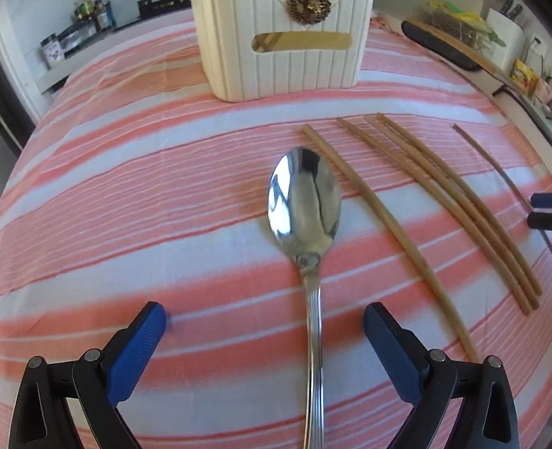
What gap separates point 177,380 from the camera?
0.09m

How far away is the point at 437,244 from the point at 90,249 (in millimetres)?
228

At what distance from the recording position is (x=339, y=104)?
19.9 cm

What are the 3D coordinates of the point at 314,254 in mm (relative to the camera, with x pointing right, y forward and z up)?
(20, 120, -15)

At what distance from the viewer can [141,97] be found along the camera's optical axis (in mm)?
211

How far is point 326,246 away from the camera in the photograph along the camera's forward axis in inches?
4.78

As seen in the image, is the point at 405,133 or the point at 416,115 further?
the point at 416,115

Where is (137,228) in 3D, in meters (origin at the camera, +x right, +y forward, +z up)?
(-0.086, 0.130, -0.002)

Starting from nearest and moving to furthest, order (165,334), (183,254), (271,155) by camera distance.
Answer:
(165,334) → (183,254) → (271,155)

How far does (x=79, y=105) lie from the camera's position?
0.23 meters

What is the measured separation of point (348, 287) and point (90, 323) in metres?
0.15

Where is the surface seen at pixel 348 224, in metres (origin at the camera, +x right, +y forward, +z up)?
(0.042, 0.134, 0.000)

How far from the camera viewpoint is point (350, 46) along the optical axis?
174 mm

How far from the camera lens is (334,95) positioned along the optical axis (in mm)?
207

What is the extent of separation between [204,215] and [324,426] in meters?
0.13

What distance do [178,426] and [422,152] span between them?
25.5 centimetres

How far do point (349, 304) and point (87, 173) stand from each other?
223 millimetres

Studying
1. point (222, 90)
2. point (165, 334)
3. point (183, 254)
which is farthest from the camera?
point (222, 90)

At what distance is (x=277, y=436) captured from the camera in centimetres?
7.7

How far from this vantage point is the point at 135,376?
6.6 centimetres

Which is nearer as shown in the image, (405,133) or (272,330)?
(272,330)

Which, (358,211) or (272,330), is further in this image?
(358,211)

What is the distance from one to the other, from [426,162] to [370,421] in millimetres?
185
